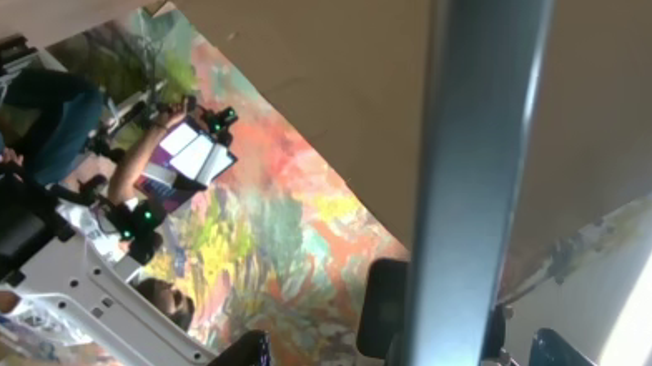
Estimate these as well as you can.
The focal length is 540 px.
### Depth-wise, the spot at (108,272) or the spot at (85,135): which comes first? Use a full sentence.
When the spot at (108,272) and the spot at (85,135) are compared by distance to the camera, the closer is the spot at (108,272).

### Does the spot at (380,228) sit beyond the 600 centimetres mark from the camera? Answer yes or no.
no

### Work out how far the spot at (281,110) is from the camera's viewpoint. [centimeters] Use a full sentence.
The camera sees the spot at (281,110) at a depth of 98 centimetres.

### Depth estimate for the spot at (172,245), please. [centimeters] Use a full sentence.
From the viewpoint of this photo, the spot at (172,245) is 293 centimetres away.

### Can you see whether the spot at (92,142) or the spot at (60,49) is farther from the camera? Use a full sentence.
Between the spot at (92,142) and the spot at (60,49), the one lying at greater depth is the spot at (60,49).

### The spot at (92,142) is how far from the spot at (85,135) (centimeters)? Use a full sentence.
A straight line from the spot at (85,135) to the spot at (92,142) would be 9 centimetres long.

